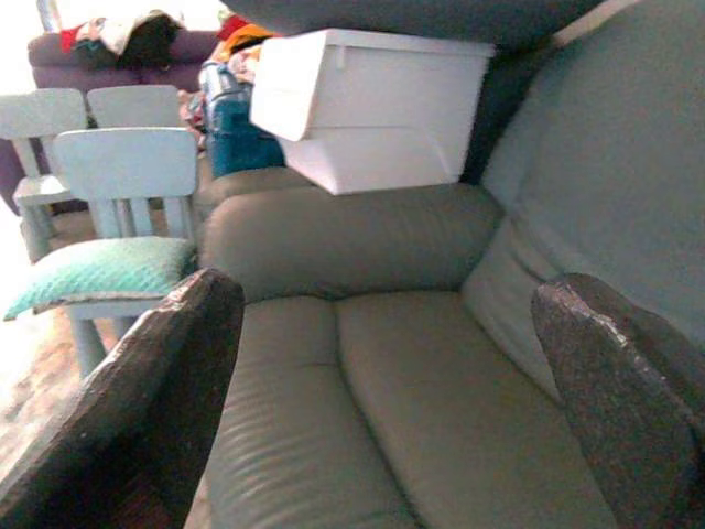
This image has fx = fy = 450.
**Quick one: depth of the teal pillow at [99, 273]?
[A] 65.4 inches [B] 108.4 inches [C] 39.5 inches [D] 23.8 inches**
C

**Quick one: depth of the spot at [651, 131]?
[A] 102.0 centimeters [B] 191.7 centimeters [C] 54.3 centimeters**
C

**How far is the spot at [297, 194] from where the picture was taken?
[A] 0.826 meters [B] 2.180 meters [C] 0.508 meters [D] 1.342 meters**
A

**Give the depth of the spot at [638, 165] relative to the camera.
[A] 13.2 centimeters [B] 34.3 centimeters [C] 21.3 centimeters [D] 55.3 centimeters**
D

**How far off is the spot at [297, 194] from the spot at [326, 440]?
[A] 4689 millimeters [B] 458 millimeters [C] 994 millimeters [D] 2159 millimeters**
B

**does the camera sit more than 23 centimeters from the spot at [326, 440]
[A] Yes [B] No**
A

